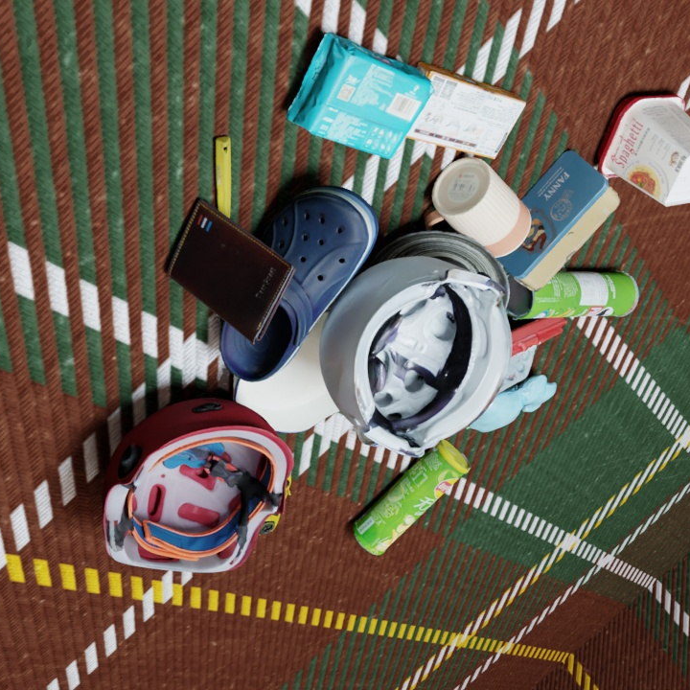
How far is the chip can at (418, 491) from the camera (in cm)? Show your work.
Edge pixels: (359, 545), (460, 452)
True span across the view ≈ 22.6 cm
Span in the image = √((460 − 359)² + (545 − 452)²) = 137 px
Focal length ≈ 880 px
Depth = focal length × true span / span in the image = 880 × 22.6 / 137 = 145.2 cm
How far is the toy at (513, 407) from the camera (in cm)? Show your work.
Edge pixels: (469, 427), (555, 382)
True span across the view ≈ 15.9 cm
Span in the image = √((555 − 469)² + (427 − 382)²) = 97 px
Depth = focal length × true span / span in the image = 880 × 15.9 / 97 = 144.2 cm
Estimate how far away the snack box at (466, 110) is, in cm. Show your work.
Edge pixels: (417, 67), (526, 103)
True span across the view ≈ 12.6 cm
Span in the image = √((526 − 417)² + (103 − 67)²) = 115 px
Depth = focal length × true span / span in the image = 880 × 12.6 / 115 = 96.4 cm
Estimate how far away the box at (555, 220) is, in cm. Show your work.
Edge pixels: (599, 171), (507, 272)
True span across the view ≈ 17.6 cm
Span in the image = √((599 − 507)² + (272 − 171)²) = 137 px
Depth = focal length × true span / span in the image = 880 × 17.6 / 137 = 113.1 cm
